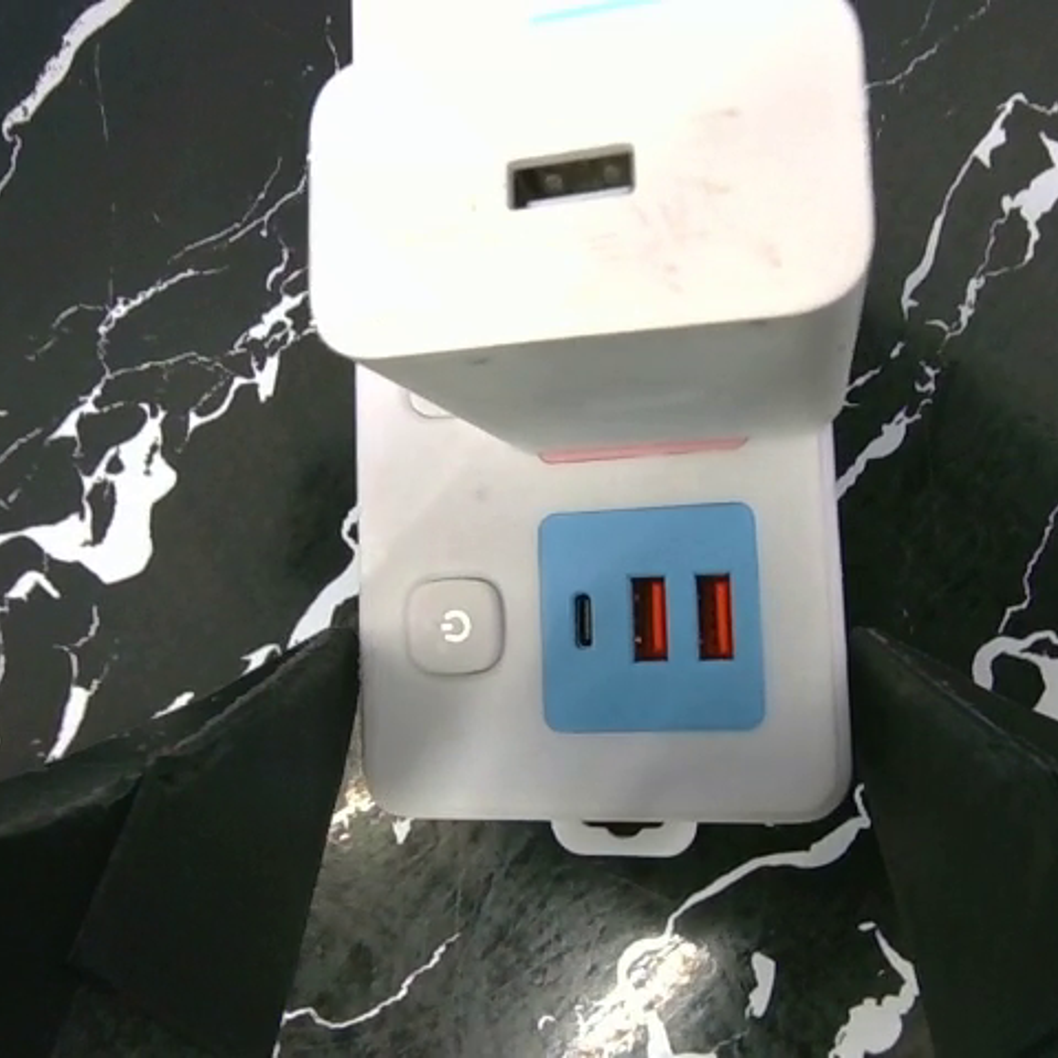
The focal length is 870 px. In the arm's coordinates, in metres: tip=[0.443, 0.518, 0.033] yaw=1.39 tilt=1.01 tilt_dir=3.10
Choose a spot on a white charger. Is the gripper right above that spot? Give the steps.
White charger: at (591, 219)
Where the gripper would land: (598, 650)
Error right in the image ≈ 0.018 m
Error up in the image ≈ 0.039 m
Image right, in the arm's axes = (cos(yaw), sin(yaw)) = (cos(1.39), sin(1.39)) = (0.180, 0.984)
Image up, in the arm's axes = (-sin(yaw), cos(yaw)) = (-0.984, 0.180)
Move = error right × image right + error up × image up = 0.018 × (0.180, 0.984) + 0.039 × (-0.984, 0.180) = (-0.035, 0.025) m
New position = tip + move = (0.443, 0.518) + (-0.035, 0.025) = (0.408, 0.543) m
Distance to move = √((-0.035)² + 0.025²) = 0.043 m
Lined up (within 0.02 m)? 0.043 ≥ 0.02, so no
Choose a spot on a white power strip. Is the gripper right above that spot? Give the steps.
White power strip: at (463, 739)
Where the gripper would land: (598, 650)
Error right in the image ≈ -0.017 m
Error up in the image ≈ -0.013 m
Image right, in the arm's axes = (cos(yaw), sin(yaw)) = (cos(1.39), sin(1.39)) = (0.180, 0.984)
Image up, in the arm's axes = (-sin(yaw), cos(yaw)) = (-0.984, 0.180)
Move = error right × image right + error up × image up = -0.017 × (0.180, 0.984) + (-0.013) × (-0.984, 0.180) = (0.010, -0.019) m
New position = tip + move = (0.443, 0.518) + (0.010, -0.019) = (0.453, 0.499) m
Distance to move = √(0.010² + (-0.019)²) = 0.021 m
Lined up (within 0.02 m)? 0.021 ≥ 0.02, so no
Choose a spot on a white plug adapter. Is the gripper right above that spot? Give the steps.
White plug adapter: at (679, 309)
Where the gripper would land: (598, 650)
Error right in the image ≈ 0.026 m
Error up in the image ≈ 0.030 m
Image right, in the arm's axes = (cos(yaw), sin(yaw)) = (cos(1.39), sin(1.39)) = (0.180, 0.984)
Image up, in the arm's axes = (-sin(yaw), cos(yaw)) = (-0.984, 0.180)
Move = error right × image right + error up × image up = 0.026 × (0.180, 0.984) + 0.030 × (-0.984, 0.180) = (-0.025, 0.031) m
New position = tip + move = (0.443, 0.518) + (-0.025, 0.031) = (0.418, 0.549) m
Distance to move = √((-0.025)² + 0.031²) = 0.040 m
Lined up (within 0.02 m)? 0.040 ≥ 0.02, so no
